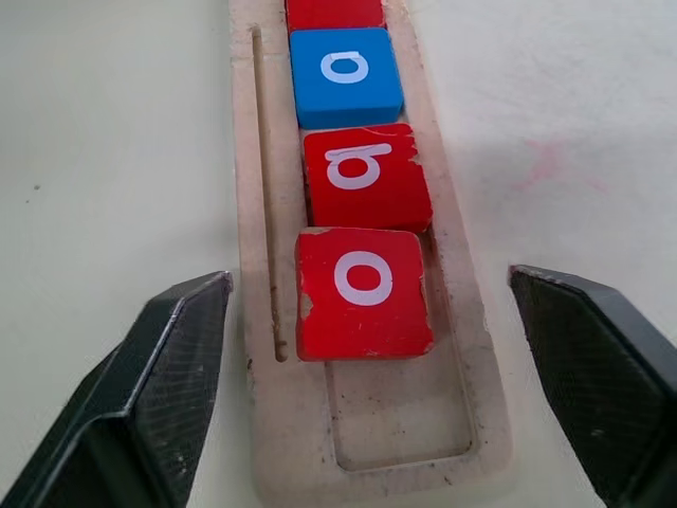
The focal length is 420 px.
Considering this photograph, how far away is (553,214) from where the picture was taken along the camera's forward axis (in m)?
0.117

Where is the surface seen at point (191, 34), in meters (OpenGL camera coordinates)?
(-0.047, 0.072, -0.137)

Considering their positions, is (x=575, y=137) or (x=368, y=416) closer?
(x=368, y=416)

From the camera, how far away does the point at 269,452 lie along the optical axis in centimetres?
9.0

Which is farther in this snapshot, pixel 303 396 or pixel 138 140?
pixel 138 140

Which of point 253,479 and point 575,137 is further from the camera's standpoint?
point 575,137

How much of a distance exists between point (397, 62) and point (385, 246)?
66mm

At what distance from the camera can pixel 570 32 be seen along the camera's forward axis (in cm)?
14.3

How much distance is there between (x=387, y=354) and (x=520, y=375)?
0.036 meters

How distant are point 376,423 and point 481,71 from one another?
0.112 meters

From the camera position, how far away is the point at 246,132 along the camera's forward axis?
0.391 ft

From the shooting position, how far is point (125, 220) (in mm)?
113

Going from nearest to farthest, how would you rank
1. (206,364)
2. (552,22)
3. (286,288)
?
(206,364)
(286,288)
(552,22)

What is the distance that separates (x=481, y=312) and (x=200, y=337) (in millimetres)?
65

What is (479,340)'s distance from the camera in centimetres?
9.9

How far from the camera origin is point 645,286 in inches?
4.32

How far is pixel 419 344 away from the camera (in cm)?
9.0

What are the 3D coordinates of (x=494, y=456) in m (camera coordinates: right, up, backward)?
(0.035, -0.045, -0.091)

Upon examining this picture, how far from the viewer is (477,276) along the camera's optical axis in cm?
10.9

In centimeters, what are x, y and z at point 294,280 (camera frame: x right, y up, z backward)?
(-1.0, -0.7, -10.4)

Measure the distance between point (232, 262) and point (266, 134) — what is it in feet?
0.126

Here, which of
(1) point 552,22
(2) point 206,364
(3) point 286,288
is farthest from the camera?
(1) point 552,22

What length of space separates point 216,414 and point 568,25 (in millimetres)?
167
